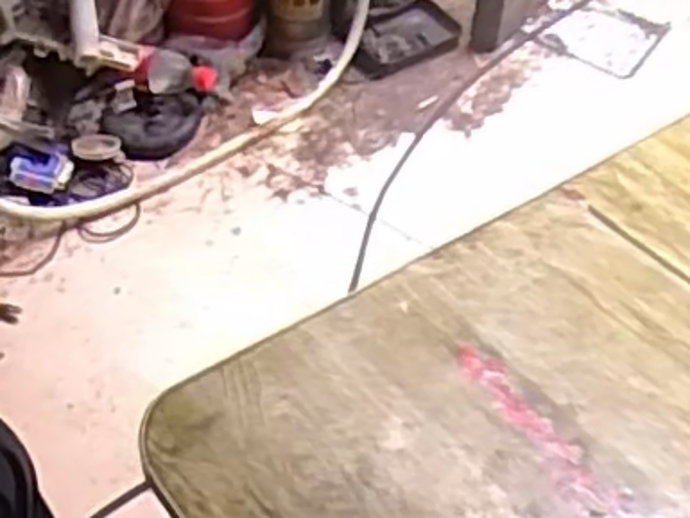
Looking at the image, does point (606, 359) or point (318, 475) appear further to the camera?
point (606, 359)

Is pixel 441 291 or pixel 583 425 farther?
pixel 441 291

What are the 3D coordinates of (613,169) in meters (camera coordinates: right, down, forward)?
(0.189, -0.063, 0.741)

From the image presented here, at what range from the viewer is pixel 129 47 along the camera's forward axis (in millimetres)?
1312

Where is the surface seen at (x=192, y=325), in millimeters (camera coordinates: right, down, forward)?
(-178, 77, 1221)

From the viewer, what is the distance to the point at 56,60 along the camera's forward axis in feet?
4.341

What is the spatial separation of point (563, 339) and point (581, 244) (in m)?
0.085

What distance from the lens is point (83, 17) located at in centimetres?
129.9

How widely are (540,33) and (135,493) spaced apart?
0.963 meters

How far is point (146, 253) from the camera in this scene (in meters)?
1.296

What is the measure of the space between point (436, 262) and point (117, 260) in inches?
27.35

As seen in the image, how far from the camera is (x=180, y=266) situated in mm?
1288

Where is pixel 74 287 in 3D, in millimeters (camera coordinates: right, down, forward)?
(-325, 34, 1247)

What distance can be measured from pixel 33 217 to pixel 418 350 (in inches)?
31.10

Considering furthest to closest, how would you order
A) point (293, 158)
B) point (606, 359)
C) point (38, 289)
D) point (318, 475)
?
point (293, 158)
point (38, 289)
point (606, 359)
point (318, 475)

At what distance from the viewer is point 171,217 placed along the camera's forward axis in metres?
1.337

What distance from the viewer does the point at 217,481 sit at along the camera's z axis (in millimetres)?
553

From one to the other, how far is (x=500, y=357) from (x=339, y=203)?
2.517ft

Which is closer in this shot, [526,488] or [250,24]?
[526,488]

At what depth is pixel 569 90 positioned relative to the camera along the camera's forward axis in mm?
1582

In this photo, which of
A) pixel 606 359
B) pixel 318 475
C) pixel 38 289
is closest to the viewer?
pixel 318 475

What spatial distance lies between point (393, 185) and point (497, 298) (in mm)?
745

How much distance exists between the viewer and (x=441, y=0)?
5.493 ft
